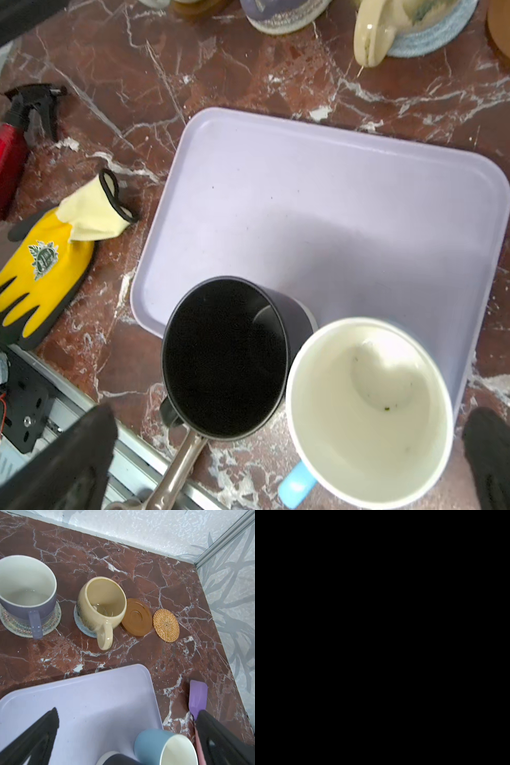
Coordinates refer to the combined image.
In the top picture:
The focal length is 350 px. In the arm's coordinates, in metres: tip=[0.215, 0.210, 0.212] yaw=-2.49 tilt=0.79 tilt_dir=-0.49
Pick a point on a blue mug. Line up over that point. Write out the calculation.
Blue mug: pixel (368, 412)
Where the gripper would land: (379, 350)
Gap right in the picture ≈ -0.009 m
Gap up in the picture ≈ -0.038 m
Picture right, in the arm's axes = (cos(yaw), sin(yaw)) = (cos(-2.49), sin(-2.49)) = (-0.795, -0.606)
Picture up, in the arm's axes = (-sin(yaw), cos(yaw)) = (0.606, -0.795)
Move = gap right × picture right + gap up × picture up = -0.009 × (-0.795, -0.606) + (-0.038) × (0.606, -0.795) = (-0.016, 0.036) m
Goal = tip + move = (0.215, 0.210) + (-0.016, 0.036) = (0.199, 0.246) m
Length of the move = √((-0.016)² + 0.036²) = 0.039 m
Already lined up (within 0.02 m)? 0.039 ≥ 0.02, so no
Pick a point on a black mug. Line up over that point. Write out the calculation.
Black mug: pixel (224, 354)
Where the gripper would land: (379, 350)
Gap right in the picture ≈ -0.112 m
Gap up in the picture ≈ -0.002 m
Picture right, in the arm's axes = (cos(yaw), sin(yaw)) = (cos(-2.49), sin(-2.49)) = (-0.795, -0.606)
Picture up, in the arm's axes = (-sin(yaw), cos(yaw)) = (0.606, -0.795)
Move = gap right × picture right + gap up × picture up = -0.112 × (-0.795, -0.606) + (-0.002) × (0.606, -0.795) = (0.088, 0.069) m
Goal = tip + move = (0.215, 0.210) + (0.088, 0.069) = (0.303, 0.279) m
Length of the move = √(0.088² + 0.069²) = 0.112 m
Already lined up (within 0.02 m)? 0.112 ≥ 0.02, so no
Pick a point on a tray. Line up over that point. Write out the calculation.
Tray: pixel (327, 208)
Where the gripper would land: (379, 350)
Gap right in the picture ≈ -0.038 m
Gap up in the picture ≈ 0.110 m
Picture right, in the arm's axes = (cos(yaw), sin(yaw)) = (cos(-2.49), sin(-2.49)) = (-0.795, -0.606)
Picture up, in the arm's axes = (-sin(yaw), cos(yaw)) = (0.606, -0.795)
Move = gap right × picture right + gap up × picture up = -0.038 × (-0.795, -0.606) + 0.110 × (0.606, -0.795) = (0.097, -0.064) m
Goal = tip + move = (0.215, 0.210) + (0.097, -0.064) = (0.312, 0.146) m
Length of the move = √(0.097² + (-0.064)²) = 0.116 m
Already lined up (within 0.02 m)? 0.116 ≥ 0.02, so no
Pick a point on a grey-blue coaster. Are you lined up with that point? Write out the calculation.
Grey-blue coaster: pixel (447, 31)
Where the gripper would land: (379, 350)
Gap right in the picture ≈ 0.073 m
Gap up in the picture ≈ 0.244 m
Picture right, in the arm's axes = (cos(yaw), sin(yaw)) = (cos(-2.49), sin(-2.49)) = (-0.795, -0.606)
Picture up, in the arm's axes = (-sin(yaw), cos(yaw)) = (0.606, -0.795)
Move = gap right × picture right + gap up × picture up = 0.073 × (-0.795, -0.606) + 0.244 × (0.606, -0.795) = (0.090, -0.238) m
Goal = tip + move = (0.215, 0.210) + (0.090, -0.238) = (0.305, -0.028) m
Length of the move = √(0.090² + (-0.238)²) = 0.254 m
Lined up (within 0.02 m)? 0.254 ≥ 0.02, so no
